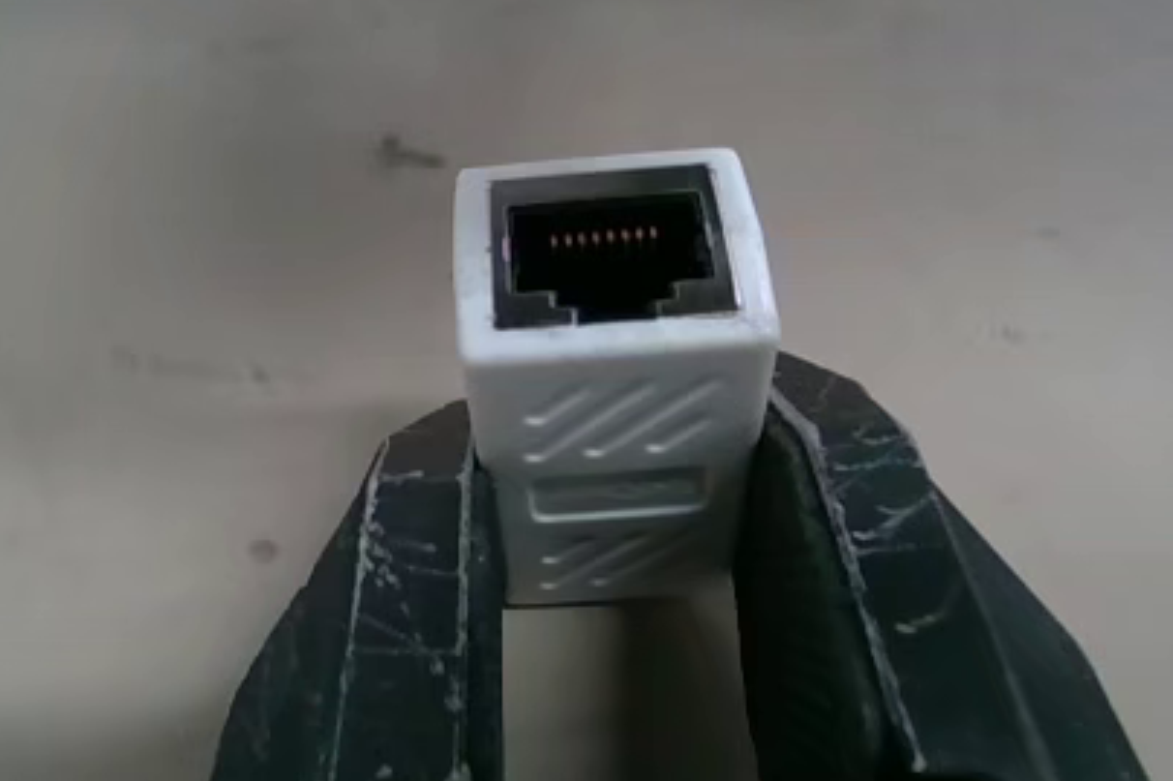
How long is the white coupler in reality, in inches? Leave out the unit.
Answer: 1.3
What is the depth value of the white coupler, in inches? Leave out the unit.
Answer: 2.9
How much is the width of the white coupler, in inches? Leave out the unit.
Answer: 0.8
